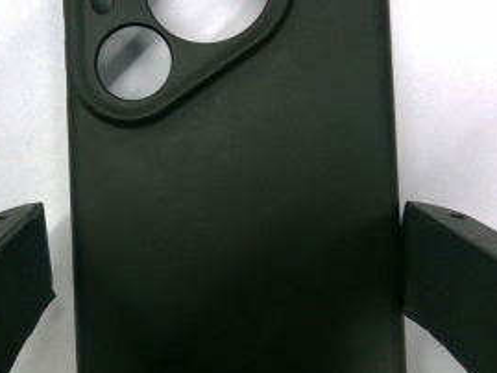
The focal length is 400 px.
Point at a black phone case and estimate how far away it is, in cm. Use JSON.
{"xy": [237, 274], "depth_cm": 8.5}
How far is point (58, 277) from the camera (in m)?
0.099
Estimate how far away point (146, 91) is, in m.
0.101
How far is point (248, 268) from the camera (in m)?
0.085
